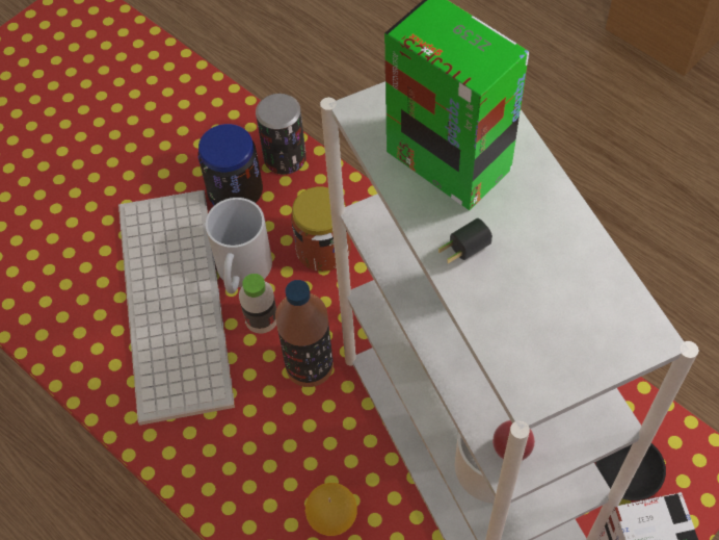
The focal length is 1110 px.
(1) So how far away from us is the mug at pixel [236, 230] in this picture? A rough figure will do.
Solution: 162 cm.
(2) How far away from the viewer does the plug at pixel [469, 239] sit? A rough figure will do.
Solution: 95 cm or so.
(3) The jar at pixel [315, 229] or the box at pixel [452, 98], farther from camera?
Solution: The jar is more distant.
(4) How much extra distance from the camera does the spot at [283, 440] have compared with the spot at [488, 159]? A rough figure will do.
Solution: The spot at [283, 440] is 54 cm farther back.
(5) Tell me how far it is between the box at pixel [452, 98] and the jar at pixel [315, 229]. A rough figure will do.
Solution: The distance is about 66 cm.
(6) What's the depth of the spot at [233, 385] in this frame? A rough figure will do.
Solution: I'd say 153 cm.
